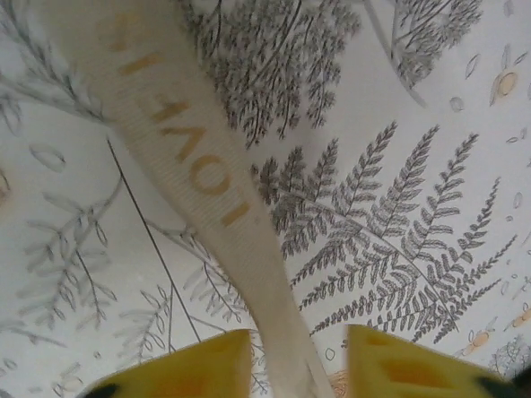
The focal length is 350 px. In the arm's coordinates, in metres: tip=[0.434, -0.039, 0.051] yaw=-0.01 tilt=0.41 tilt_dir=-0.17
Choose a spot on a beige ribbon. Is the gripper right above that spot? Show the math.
Beige ribbon: pixel (126, 45)
Going straight down, the gripper lands at: (258, 274)
Gap right in the image ≈ -0.026 m
Gap up in the image ≈ 0.072 m
Image right, in the arm's axes = (cos(yaw), sin(yaw)) = (cos(-0.01), sin(-0.01)) = (1.000, -0.010)
Image up, in the arm's axes = (-sin(yaw), cos(yaw)) = (0.010, 1.000)
Move = gap right × image right + gap up × image up = -0.026 × (1.000, -0.010) + 0.072 × (0.010, 1.000) = (-0.025, 0.072) m
Goal = tip + move = (0.434, -0.039) + (-0.025, 0.072) = (0.409, 0.033) m
Length of the move = √((-0.025)² + 0.072²) = 0.076 m
Lined up (within 0.02 m)? 0.076 ≥ 0.02, so no
